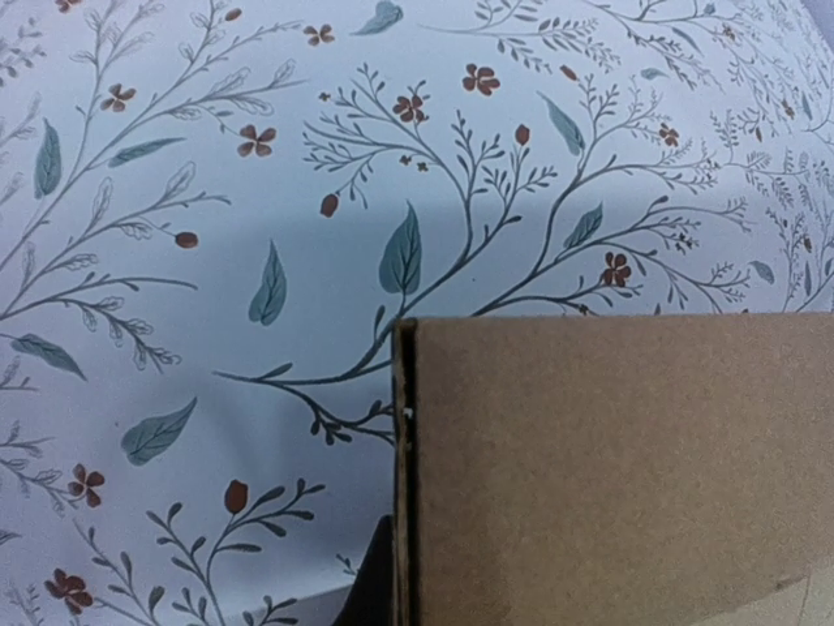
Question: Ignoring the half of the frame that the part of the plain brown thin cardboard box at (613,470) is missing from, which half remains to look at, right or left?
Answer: right

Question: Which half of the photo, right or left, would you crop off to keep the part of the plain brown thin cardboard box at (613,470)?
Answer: left

